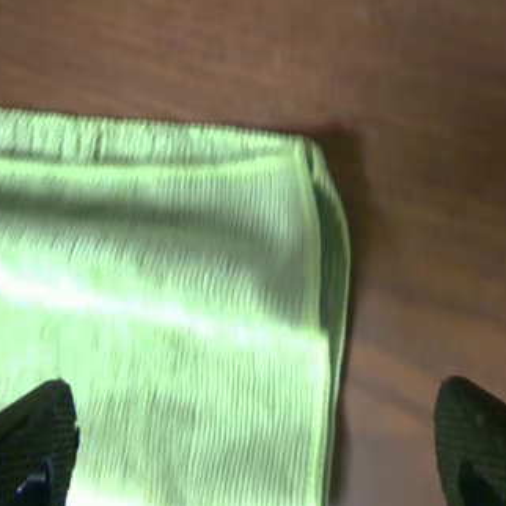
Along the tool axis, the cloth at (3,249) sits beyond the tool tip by 10.8 cm.
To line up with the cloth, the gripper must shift left.
